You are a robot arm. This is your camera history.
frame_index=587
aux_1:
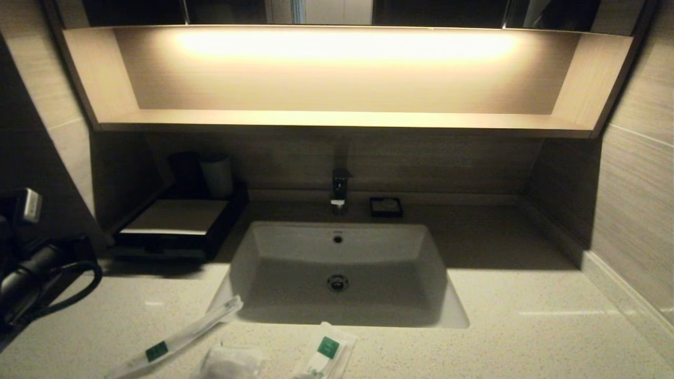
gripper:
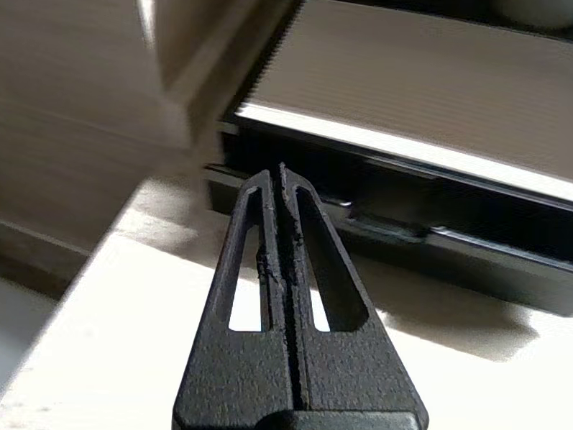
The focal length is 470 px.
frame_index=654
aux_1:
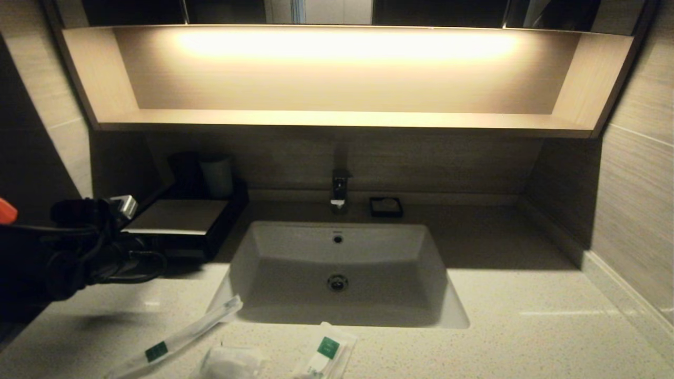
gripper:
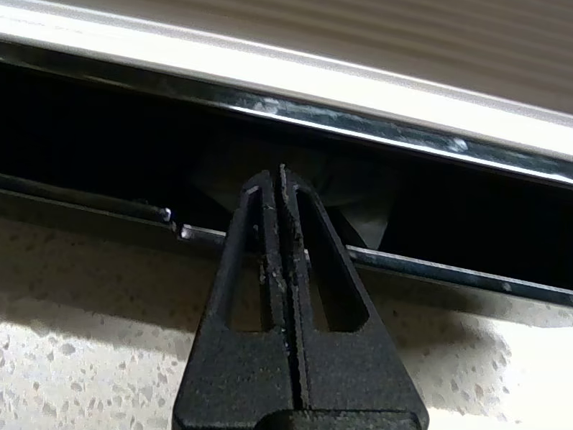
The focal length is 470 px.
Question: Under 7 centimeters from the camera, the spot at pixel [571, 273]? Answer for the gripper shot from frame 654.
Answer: No.

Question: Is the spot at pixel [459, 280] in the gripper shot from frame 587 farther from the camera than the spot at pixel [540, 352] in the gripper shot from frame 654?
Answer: Yes.

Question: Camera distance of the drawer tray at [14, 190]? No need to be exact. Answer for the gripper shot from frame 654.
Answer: ~11 centimeters.

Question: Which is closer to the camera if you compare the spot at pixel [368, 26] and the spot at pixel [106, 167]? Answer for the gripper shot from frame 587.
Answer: The spot at pixel [368, 26].

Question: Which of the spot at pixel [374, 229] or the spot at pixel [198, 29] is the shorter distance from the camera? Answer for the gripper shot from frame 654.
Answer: The spot at pixel [198, 29].

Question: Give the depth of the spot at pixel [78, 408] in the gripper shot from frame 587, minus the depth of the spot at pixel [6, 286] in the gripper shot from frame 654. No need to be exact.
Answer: 9 centimeters.

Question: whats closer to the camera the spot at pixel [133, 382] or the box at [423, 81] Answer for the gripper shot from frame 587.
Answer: The spot at pixel [133, 382].

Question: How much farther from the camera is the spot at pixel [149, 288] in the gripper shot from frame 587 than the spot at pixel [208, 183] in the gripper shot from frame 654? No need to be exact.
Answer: 13 centimeters.

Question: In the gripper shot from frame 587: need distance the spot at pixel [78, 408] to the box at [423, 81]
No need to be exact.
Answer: ~28 centimeters.

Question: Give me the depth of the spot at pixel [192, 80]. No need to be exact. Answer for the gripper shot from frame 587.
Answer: ~33 centimeters.

